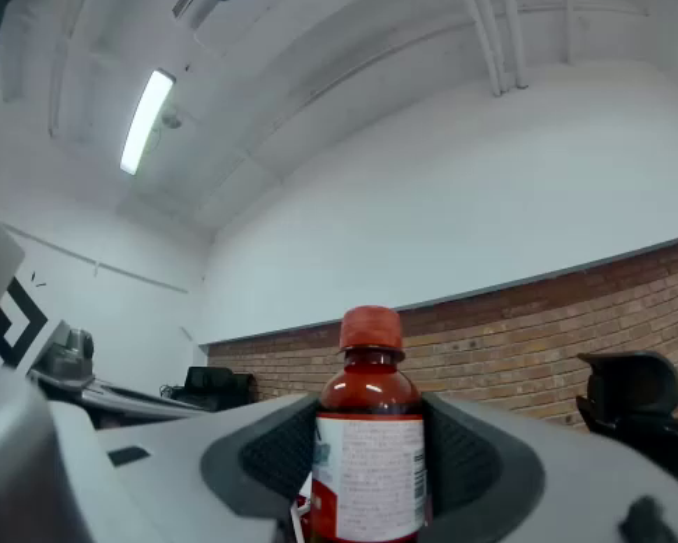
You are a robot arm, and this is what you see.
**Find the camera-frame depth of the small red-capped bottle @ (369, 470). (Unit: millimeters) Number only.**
66

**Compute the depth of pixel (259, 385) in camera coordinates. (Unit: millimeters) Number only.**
1679

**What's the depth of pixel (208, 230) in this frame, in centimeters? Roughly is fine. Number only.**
319

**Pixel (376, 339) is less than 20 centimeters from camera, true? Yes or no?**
yes

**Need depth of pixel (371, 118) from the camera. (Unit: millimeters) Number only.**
1707

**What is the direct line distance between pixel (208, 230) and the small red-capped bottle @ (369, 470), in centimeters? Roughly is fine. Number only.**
384

